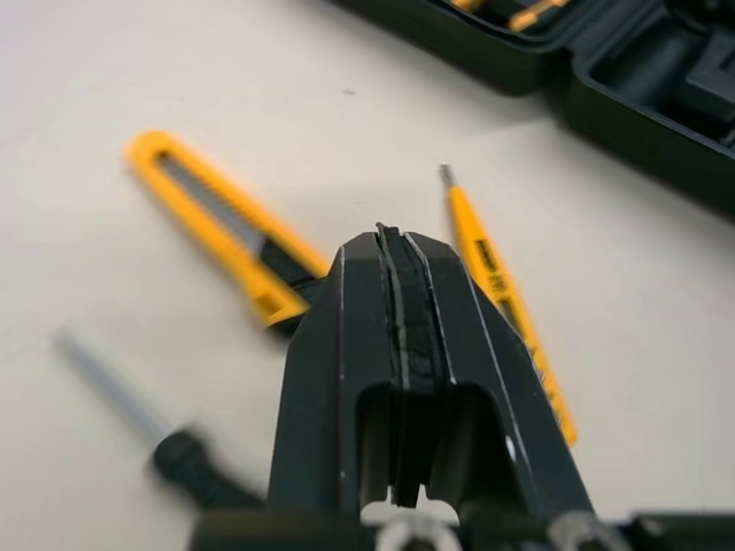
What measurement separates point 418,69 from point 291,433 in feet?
0.657

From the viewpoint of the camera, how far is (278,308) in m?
0.145

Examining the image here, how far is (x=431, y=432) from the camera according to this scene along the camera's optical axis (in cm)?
6.0

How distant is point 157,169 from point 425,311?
0.152m

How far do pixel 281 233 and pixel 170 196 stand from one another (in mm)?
49

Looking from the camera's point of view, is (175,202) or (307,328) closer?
(307,328)

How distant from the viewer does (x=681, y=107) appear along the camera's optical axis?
191 mm

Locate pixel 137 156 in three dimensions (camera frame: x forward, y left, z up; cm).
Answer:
(18.3, 9.3, 4.7)

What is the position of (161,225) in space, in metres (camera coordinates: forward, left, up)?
(0.173, 0.079, 0.018)

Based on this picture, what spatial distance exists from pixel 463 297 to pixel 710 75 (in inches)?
8.11

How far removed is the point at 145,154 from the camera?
0.182m

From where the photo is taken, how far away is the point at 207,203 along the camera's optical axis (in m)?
0.168

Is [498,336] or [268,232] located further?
[268,232]

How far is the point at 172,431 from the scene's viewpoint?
0.448ft

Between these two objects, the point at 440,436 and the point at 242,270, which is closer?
the point at 440,436

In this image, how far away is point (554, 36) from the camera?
19.3cm

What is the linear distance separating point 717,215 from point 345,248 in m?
0.178

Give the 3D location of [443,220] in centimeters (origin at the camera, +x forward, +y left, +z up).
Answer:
(17.7, -3.0, 2.0)

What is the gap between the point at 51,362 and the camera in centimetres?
15.0

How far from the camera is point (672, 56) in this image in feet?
0.662

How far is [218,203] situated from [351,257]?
110 millimetres
